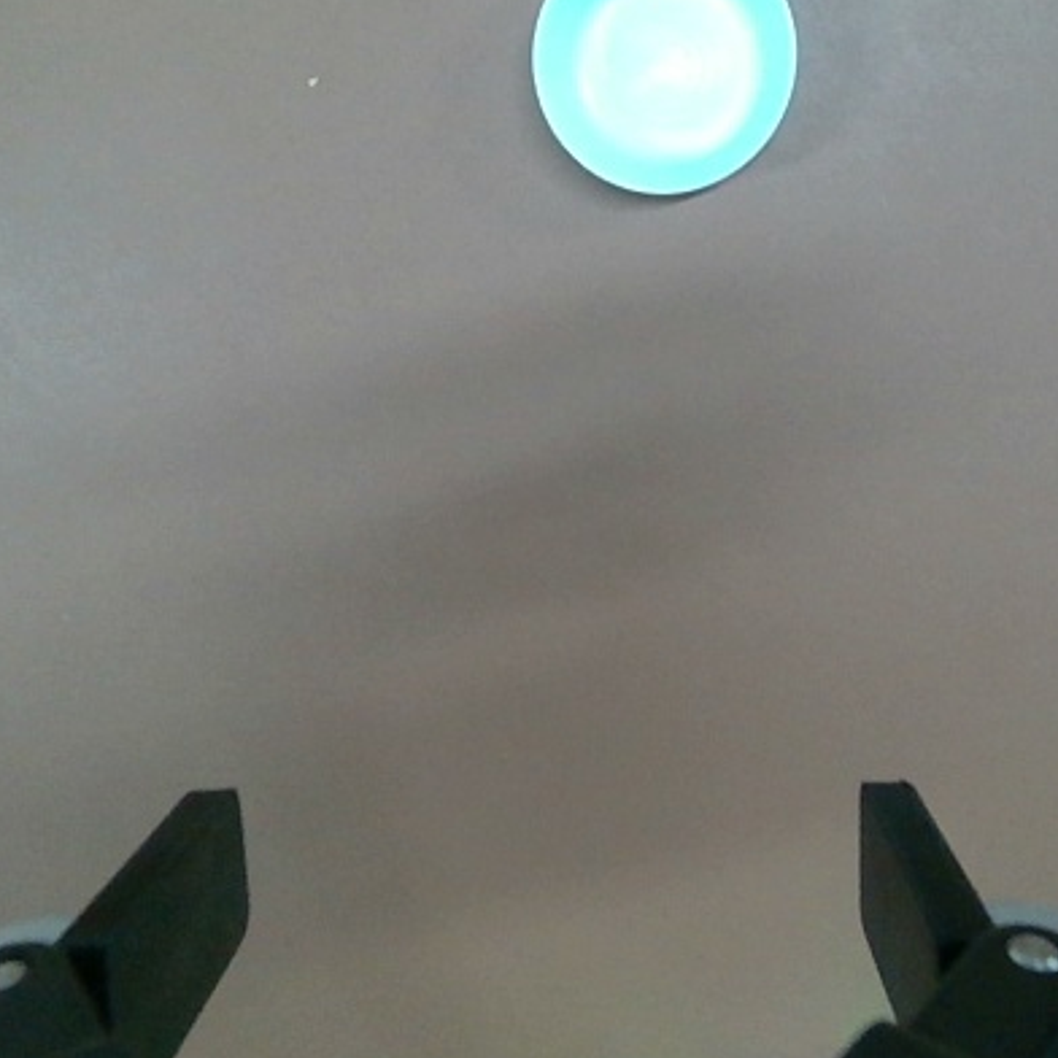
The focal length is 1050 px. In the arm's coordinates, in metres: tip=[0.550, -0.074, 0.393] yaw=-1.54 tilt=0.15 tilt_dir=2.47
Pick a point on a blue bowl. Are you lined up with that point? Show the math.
Blue bowl: at (665, 28)
Where the gripper would land: (666, 367)
Error right in the image ≈ -0.001 m
Error up in the image ≈ 0.166 m
Image right, in the arm's axes = (cos(yaw), sin(yaw)) = (cos(-1.54), sin(-1.54)) = (0.031, -1.000)
Image up, in the arm's axes = (-sin(yaw), cos(yaw)) = (1.000, 0.031)
Move = error right * image right + error up * image up = -0.001 * (0.031, -1.000) + 0.166 * (1.000, 0.031) = (0.166, 0.006) m
New position = tip + move = (0.550, -0.074) + (0.166, 0.006) = (0.716, -0.068) m
Distance to move = sqrt(0.166^2 + 0.006^2) = 0.166 m
Lined up (within 0.02 m)? 0.166 >= 0.02, so no
